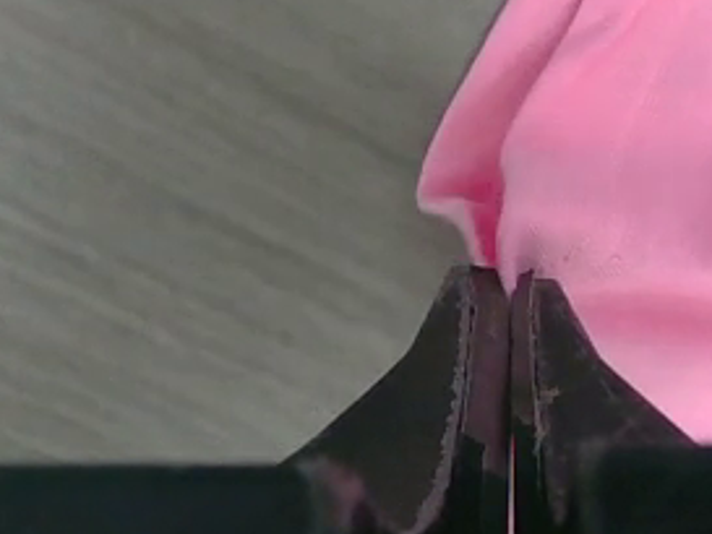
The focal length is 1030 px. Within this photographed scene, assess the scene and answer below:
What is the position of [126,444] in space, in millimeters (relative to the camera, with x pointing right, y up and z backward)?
(-41, -32, -201)

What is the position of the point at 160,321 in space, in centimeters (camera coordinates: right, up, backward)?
(-3.4, -0.9, -19.5)

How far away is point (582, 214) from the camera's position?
18.8 cm

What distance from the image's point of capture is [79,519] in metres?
0.036

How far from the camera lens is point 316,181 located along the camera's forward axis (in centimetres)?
18.9

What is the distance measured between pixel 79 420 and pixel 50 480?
168 mm

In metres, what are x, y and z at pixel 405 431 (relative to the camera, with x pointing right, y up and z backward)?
(0.005, -0.014, -0.090)

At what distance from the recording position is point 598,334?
0.194m

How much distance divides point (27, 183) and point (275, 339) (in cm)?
5.1

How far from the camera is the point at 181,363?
0.197 metres

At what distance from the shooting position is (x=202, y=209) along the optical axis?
19.0cm

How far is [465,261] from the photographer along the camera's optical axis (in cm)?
19.4

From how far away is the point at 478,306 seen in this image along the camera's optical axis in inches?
5.00

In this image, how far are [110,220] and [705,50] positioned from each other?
112 millimetres

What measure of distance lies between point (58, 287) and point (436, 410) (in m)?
0.116

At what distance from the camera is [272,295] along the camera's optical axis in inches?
7.65
